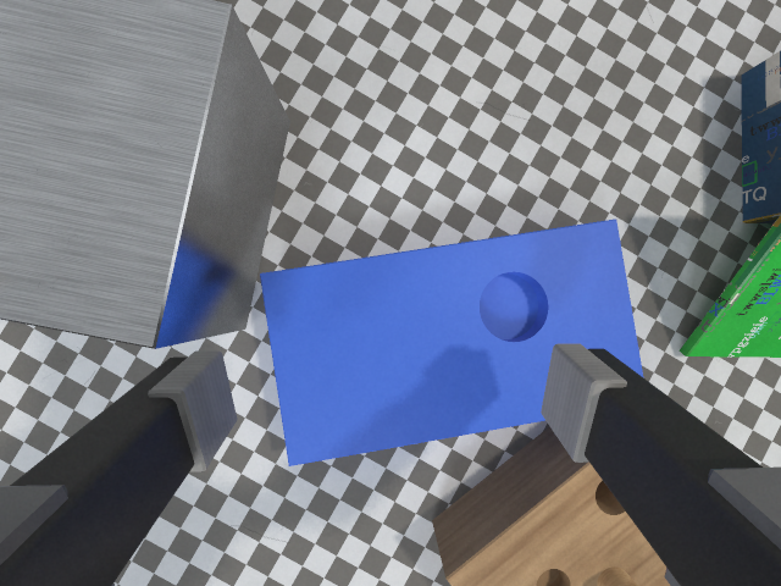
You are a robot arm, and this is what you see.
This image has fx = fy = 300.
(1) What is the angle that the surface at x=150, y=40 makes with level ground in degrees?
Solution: 0 degrees
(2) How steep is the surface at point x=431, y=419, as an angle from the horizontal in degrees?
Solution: 0 degrees
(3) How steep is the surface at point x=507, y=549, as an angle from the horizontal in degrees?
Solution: 0 degrees
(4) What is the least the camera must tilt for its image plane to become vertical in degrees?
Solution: 88 degrees
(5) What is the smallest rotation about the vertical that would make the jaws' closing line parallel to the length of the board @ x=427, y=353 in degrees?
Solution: 8 degrees
